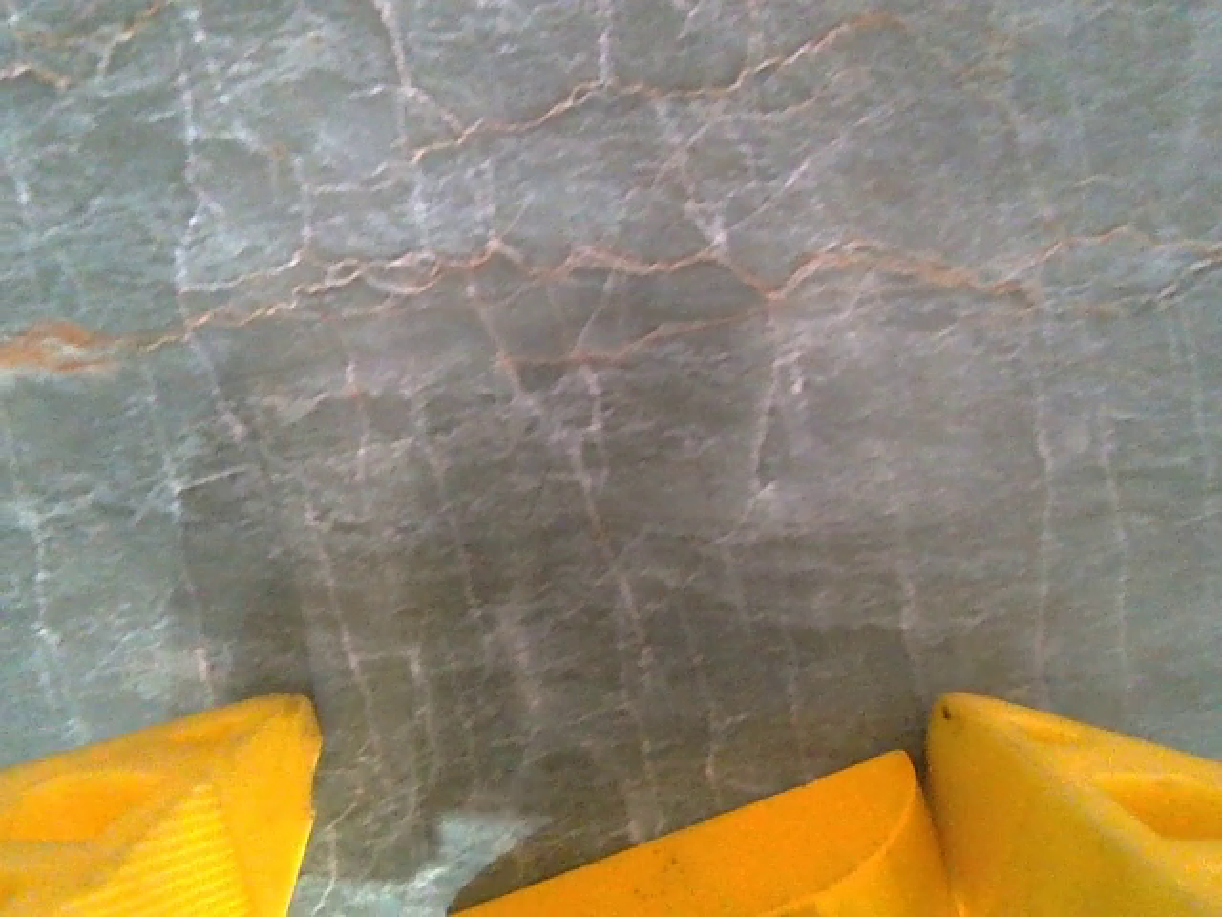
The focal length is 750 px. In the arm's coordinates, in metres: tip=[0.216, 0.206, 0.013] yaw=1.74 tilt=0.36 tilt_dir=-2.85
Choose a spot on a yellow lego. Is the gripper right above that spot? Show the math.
Yellow lego: pixel (707, 856)
Spot straight below the gripper: (621, 733)
Error right in the picture: about 0.011 m
Error up in the picture: about -0.012 m
Picture right, in the arm's axes = (cos(yaw), sin(yaw)) = (cos(1.74), sin(1.74)) = (-0.168, 0.986)
Picture up, in the arm's axes = (-sin(yaw), cos(yaw)) = (-0.986, -0.168)
Move = error right * picture right + error up * picture up = 0.011 * (-0.168, 0.986) + (-0.012) * (-0.986, -0.168) = (0.010, 0.013) m
Goal = tip + move = (0.216, 0.206) + (0.010, 0.013) = (0.226, 0.219) m
Distance to move = sqrt(0.010^2 + 0.013^2) = 0.016 m
Lined up (within 0.02 m)? 0.016 < 0.02, so yes
